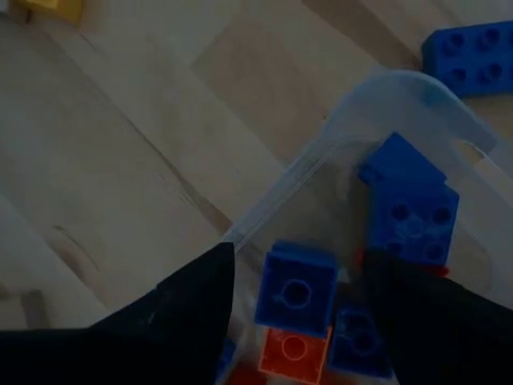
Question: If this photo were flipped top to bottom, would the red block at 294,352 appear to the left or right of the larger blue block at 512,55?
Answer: left

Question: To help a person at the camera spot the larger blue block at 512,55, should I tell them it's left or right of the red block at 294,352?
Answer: right

